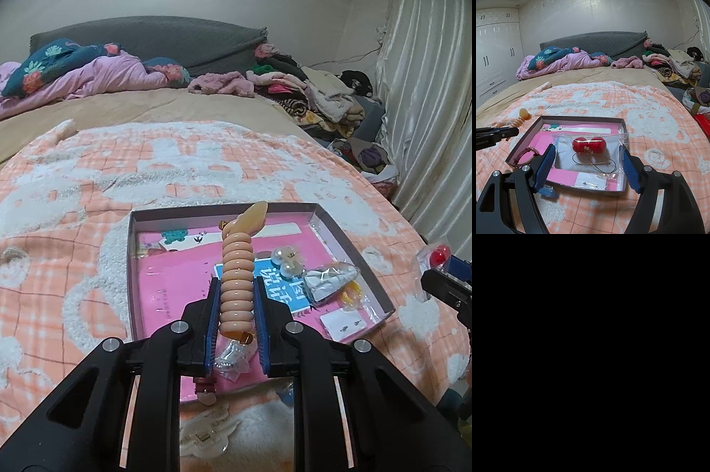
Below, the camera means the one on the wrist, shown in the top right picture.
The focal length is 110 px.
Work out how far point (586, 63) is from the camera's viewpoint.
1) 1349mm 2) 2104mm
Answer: 1) 1349mm
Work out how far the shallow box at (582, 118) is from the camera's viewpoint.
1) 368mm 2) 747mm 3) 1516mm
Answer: 1) 368mm
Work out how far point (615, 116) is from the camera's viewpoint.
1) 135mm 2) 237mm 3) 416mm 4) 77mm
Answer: 3) 416mm
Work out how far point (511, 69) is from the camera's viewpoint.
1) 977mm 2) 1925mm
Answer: 2) 1925mm
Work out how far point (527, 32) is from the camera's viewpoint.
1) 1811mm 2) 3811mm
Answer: 1) 1811mm
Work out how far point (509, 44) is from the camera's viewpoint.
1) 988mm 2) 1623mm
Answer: 2) 1623mm
